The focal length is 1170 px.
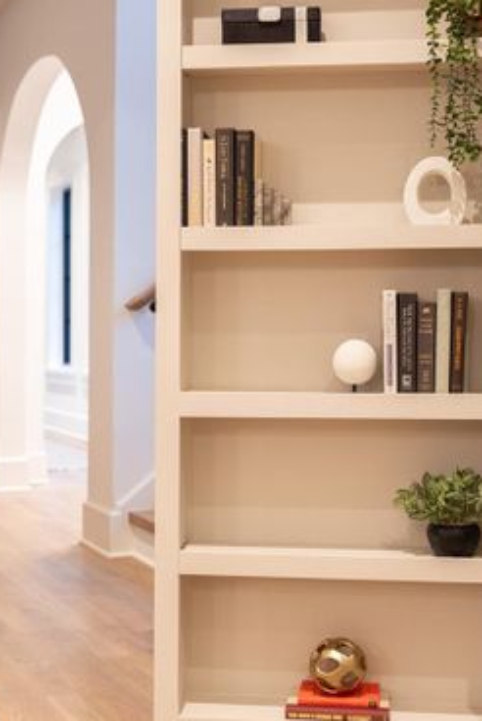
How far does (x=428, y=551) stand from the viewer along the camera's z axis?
273 centimetres

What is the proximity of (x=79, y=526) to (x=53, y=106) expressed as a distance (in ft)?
9.58

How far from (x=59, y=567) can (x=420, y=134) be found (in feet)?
8.90

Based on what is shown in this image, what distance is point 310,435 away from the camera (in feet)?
9.19

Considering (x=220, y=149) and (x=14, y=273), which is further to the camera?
(x=14, y=273)

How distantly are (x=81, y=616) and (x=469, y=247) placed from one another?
6.79 ft

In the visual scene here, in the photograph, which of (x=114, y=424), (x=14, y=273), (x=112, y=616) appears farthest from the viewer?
(x=14, y=273)

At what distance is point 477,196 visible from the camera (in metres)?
2.66

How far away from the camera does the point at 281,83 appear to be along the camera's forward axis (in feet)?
9.14

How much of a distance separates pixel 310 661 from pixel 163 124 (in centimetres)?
130

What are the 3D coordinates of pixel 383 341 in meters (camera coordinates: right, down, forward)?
(0.33, -0.04, 2.71)

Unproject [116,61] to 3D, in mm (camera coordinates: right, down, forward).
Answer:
(-532, -1278, 4953)

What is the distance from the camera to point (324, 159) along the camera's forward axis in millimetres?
2776

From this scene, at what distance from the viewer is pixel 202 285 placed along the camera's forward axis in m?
2.82

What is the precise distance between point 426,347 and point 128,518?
2.63 metres

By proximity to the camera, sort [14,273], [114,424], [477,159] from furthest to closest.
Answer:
[14,273] > [114,424] > [477,159]

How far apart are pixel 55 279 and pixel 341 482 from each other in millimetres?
7663

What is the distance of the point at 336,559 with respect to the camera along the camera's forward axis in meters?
2.67

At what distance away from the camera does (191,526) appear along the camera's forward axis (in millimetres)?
2843

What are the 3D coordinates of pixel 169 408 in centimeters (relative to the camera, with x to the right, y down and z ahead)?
(-17, 11, 270)

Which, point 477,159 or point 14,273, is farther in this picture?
point 14,273

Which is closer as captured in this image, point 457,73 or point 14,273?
point 457,73

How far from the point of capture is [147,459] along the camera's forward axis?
5.08 metres
